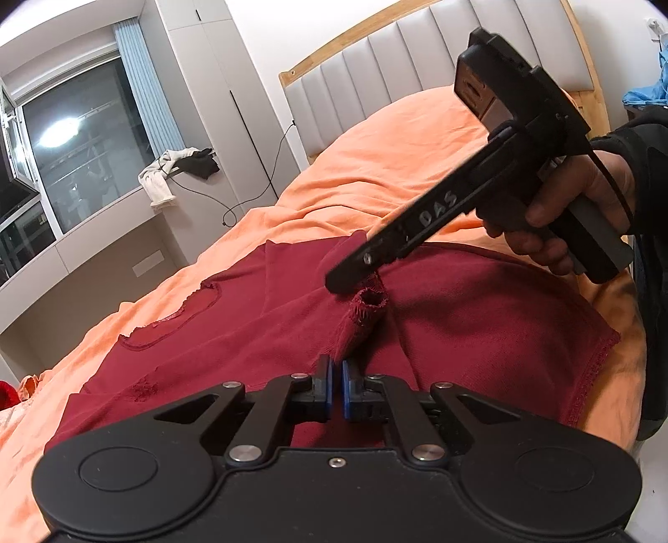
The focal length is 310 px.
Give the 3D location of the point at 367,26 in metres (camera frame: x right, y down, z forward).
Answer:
(0.116, -1.110, 0.969)

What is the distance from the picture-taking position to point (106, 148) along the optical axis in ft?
6.273

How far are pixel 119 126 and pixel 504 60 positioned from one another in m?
3.052

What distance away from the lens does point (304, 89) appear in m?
1.378

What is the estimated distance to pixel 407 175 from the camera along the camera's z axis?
1.721ft

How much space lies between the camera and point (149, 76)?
65.77 inches

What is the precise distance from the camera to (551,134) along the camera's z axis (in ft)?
0.401

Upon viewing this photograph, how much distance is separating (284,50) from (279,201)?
1.576 m

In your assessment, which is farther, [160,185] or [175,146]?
[175,146]

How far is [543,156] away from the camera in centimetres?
13.9

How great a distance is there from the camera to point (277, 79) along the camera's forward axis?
5.778 feet

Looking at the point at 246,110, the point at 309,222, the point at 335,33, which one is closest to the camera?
the point at 309,222

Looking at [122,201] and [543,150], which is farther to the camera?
[122,201]

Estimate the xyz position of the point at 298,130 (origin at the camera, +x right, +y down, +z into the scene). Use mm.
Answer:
(-230, -878, 1557)

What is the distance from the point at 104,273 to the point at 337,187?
6.830 ft

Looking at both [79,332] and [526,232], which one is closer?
[526,232]

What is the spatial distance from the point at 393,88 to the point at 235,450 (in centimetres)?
136.9

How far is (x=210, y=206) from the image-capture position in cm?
176.7

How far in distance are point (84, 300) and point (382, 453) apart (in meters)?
2.436

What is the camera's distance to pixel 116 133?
195.4 centimetres

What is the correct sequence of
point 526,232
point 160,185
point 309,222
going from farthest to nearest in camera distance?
point 160,185, point 309,222, point 526,232

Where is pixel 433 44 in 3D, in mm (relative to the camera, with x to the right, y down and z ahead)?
(349, -911, 853)

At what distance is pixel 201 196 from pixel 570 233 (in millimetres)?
1934
